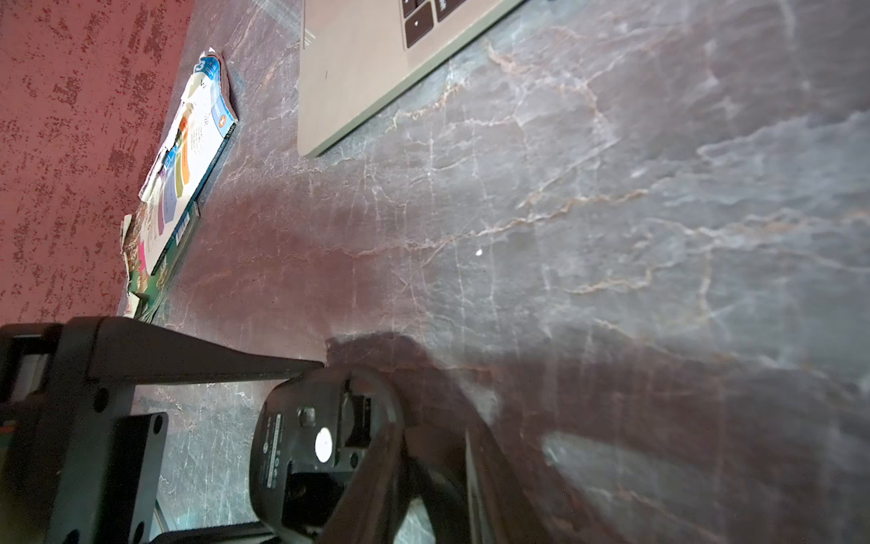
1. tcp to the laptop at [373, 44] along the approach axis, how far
About 139 millimetres
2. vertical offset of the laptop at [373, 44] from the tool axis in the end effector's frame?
115 millimetres up
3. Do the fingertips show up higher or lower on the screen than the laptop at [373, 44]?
Lower
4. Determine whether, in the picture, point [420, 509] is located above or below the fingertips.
Below
